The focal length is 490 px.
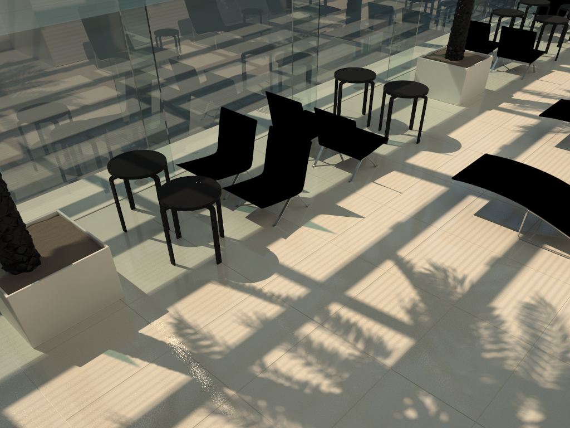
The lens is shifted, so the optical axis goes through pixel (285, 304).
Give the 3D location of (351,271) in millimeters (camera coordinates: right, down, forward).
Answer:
(737, -362, 5376)

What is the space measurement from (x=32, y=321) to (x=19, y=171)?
2.01m

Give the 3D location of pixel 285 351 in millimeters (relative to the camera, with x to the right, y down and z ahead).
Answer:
(3, 441, 4513)

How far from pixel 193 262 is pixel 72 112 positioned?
2185mm

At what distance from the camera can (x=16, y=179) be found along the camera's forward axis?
5.41m

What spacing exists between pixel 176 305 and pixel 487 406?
308 centimetres

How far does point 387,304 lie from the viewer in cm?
498

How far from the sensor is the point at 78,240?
4800mm

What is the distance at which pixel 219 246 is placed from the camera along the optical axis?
5.35 m

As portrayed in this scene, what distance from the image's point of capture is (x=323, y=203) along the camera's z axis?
644 centimetres

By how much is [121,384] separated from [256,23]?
5.42 meters

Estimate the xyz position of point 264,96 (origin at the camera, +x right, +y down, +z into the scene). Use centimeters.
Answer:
(-32, -324, 759)

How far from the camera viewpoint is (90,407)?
4.07 meters

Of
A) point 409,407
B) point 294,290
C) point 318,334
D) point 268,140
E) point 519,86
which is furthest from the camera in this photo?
point 519,86

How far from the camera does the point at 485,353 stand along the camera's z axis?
448 cm

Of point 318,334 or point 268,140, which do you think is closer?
point 318,334

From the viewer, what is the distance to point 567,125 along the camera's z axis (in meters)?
8.25

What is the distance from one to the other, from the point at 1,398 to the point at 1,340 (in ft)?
2.43

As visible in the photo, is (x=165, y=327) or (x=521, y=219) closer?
(x=165, y=327)

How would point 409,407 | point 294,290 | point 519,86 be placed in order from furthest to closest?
point 519,86, point 294,290, point 409,407

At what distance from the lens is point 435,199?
6.49m

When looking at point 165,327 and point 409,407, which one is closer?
point 409,407

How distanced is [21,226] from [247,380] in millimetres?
2389
